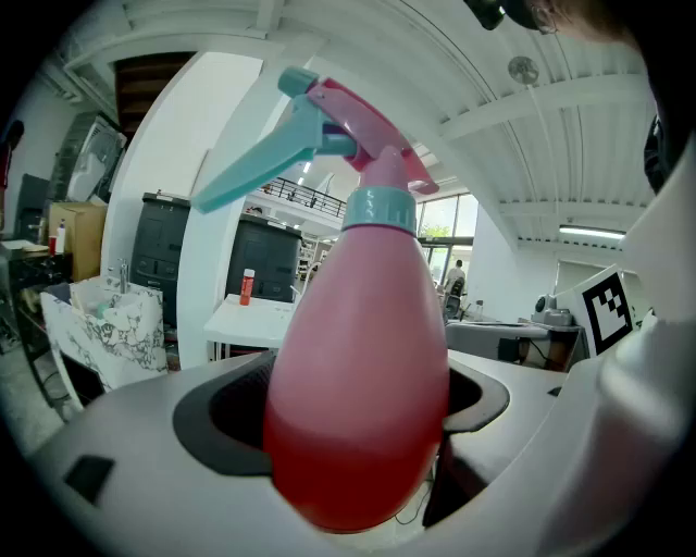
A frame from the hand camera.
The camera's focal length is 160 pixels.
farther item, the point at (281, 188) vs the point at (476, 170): point at (281, 188)
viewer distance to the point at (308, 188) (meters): 5.93
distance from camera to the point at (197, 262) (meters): 0.64
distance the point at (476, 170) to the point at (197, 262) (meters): 2.88
